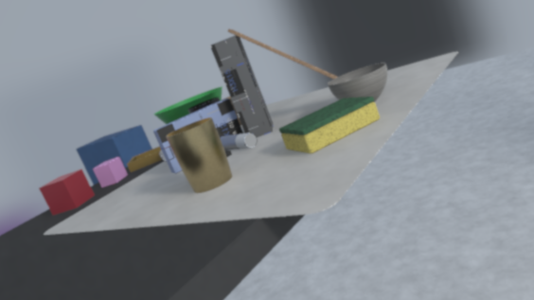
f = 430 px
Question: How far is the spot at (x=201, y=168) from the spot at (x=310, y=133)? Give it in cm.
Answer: 12

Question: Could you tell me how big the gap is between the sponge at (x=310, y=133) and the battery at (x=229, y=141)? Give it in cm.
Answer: 9

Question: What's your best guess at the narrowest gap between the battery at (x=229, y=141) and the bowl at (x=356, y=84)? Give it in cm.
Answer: 12

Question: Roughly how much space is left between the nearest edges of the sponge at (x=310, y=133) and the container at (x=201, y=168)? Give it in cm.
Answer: 7

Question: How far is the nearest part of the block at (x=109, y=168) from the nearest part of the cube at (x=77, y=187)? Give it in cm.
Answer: 4

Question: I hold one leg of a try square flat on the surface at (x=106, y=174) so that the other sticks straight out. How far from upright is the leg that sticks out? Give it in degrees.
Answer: 90

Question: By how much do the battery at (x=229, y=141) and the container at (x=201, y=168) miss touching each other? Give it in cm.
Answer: 8

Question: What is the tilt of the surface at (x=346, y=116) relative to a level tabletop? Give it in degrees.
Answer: 87

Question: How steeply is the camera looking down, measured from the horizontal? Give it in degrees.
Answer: 13

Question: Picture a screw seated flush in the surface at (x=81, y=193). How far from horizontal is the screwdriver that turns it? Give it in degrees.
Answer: 0

